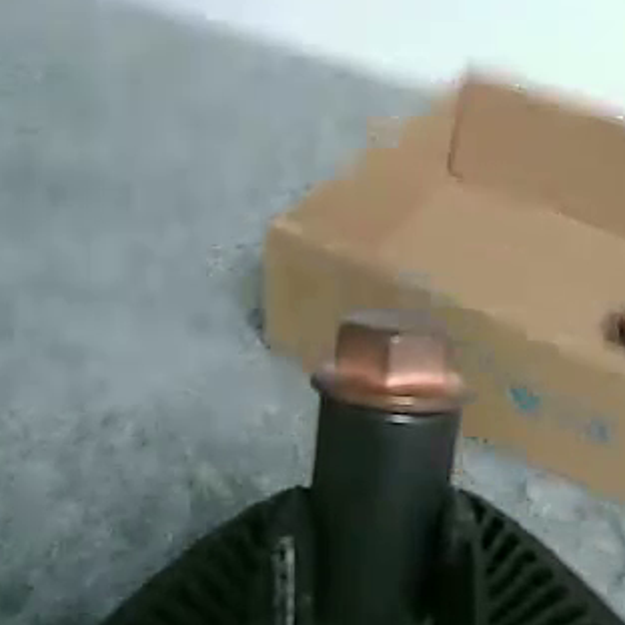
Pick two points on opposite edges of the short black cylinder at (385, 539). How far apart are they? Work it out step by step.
True size ≈ 1.7 cm
Endpoints: (312, 531), (438, 546)
Apparent size = sqrt((438 - 312)^2 + (546 - 531)^2) = 127 px
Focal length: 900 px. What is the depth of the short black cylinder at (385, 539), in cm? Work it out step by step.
Depth = focal length * true size / apparent size = 900 * 1.7 / 127 = 12.0 cm
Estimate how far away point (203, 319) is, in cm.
31.1
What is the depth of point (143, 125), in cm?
41.1
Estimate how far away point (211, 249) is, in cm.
34.3
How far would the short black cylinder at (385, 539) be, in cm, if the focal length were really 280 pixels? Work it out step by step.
Depth = focal length * true size / apparent size = 280 * 1.7 / 127 = 3.7 cm
